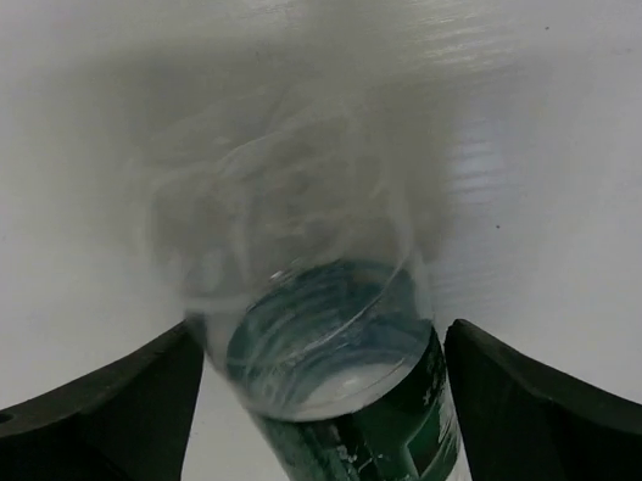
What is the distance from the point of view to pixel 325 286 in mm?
124

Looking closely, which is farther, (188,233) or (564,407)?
(188,233)

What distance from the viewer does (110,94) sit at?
136 mm

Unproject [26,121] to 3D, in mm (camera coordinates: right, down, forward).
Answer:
(-85, -35, 141)

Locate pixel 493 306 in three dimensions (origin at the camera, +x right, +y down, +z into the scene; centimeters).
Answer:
(6.4, 2.4, 17.5)

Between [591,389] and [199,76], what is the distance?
120 millimetres

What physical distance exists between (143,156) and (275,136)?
42 mm

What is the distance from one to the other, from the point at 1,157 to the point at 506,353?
6.07 inches

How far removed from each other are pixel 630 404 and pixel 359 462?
0.07 metres

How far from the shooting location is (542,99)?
5.26 inches

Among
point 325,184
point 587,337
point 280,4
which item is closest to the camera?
point 280,4

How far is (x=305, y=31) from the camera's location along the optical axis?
12.6 centimetres

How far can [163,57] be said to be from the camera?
0.429ft

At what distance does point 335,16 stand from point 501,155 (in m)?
0.06

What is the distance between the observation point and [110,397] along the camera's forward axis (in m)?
0.09

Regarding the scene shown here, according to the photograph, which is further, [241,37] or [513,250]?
[513,250]

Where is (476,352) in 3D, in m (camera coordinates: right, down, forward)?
(0.038, 0.027, 0.114)

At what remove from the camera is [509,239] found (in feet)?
0.52

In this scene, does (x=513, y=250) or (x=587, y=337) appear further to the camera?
(x=587, y=337)

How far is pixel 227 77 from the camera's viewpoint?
0.436 ft

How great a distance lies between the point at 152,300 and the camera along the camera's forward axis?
17.7 cm

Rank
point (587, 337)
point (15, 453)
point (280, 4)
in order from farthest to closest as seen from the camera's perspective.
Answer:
point (587, 337), point (280, 4), point (15, 453)

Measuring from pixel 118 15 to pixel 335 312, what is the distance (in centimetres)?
9.4
